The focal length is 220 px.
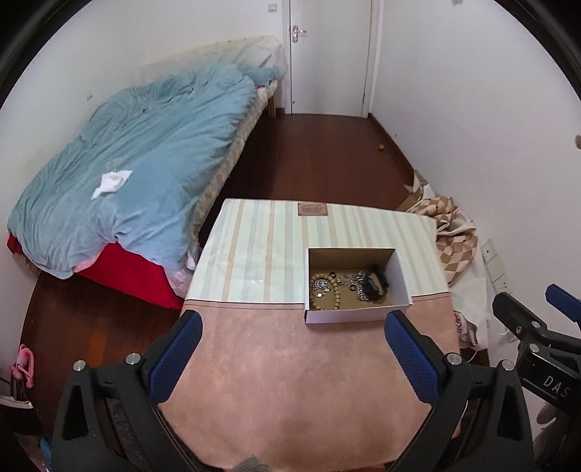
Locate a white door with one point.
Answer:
[327,55]

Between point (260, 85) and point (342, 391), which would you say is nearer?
point (342, 391)

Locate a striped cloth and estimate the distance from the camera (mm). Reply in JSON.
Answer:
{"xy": [261, 247], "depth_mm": 489}

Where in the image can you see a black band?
(376,283)

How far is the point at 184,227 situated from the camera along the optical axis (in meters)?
0.470

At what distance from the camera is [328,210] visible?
55.8cm

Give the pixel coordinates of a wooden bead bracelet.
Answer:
[329, 296]

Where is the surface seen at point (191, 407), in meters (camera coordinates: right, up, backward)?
(-0.171, -0.276, -0.279)

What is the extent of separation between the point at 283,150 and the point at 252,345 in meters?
1.548

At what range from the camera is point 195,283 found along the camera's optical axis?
1.415 feet

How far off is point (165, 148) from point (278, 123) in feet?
5.817

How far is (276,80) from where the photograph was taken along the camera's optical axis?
1.588 metres

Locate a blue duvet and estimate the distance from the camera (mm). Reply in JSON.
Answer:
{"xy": [138, 163], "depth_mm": 444}

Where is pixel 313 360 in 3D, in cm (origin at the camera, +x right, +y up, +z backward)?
(3.8, -19.4, -34.2)

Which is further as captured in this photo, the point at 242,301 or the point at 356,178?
the point at 356,178

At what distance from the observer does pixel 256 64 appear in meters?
1.542

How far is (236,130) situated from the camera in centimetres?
81.6

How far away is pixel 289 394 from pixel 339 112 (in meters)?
2.579

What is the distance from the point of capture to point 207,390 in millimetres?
303

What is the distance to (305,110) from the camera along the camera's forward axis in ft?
7.006

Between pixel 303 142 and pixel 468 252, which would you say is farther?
pixel 303 142

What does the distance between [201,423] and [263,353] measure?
0.579 feet

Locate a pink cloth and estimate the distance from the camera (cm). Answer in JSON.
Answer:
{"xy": [291, 381], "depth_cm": 32.0}
